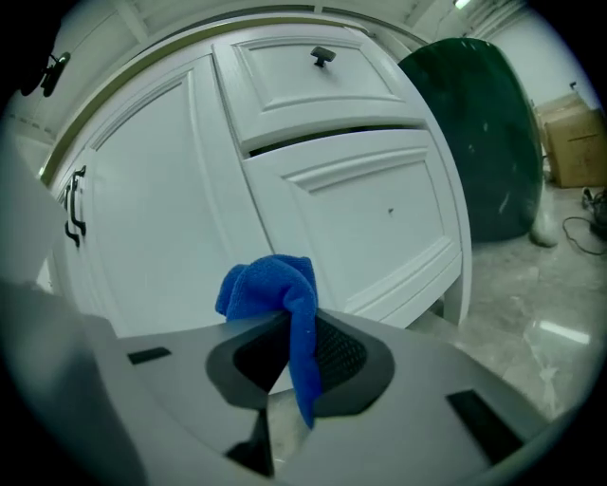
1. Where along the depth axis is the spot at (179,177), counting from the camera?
118 mm
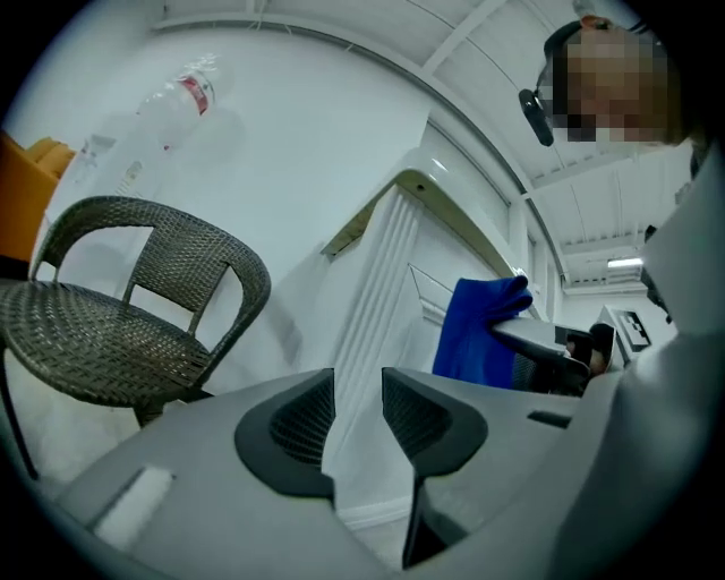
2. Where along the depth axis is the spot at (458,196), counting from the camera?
201 mm
